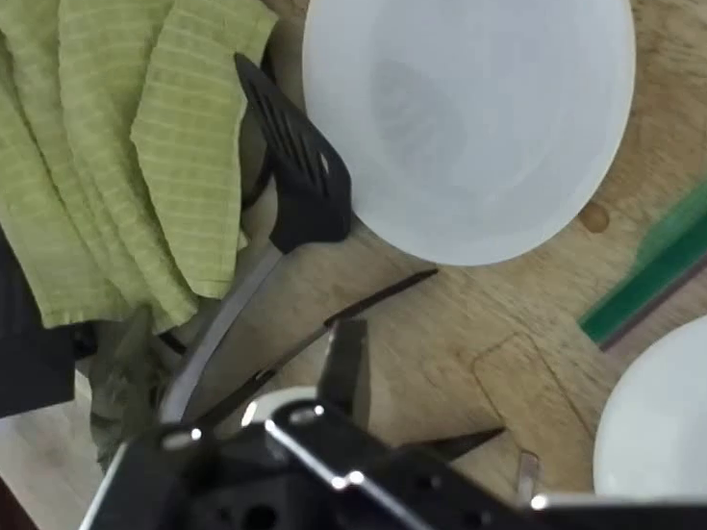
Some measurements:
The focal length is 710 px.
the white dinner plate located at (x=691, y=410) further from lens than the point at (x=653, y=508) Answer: yes
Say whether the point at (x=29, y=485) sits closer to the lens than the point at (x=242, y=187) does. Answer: no
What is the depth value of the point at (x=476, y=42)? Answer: 303 mm
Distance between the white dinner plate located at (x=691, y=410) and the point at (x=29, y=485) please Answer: 700 mm
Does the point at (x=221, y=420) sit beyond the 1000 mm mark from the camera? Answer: no
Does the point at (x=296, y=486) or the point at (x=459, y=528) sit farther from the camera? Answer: the point at (x=296, y=486)
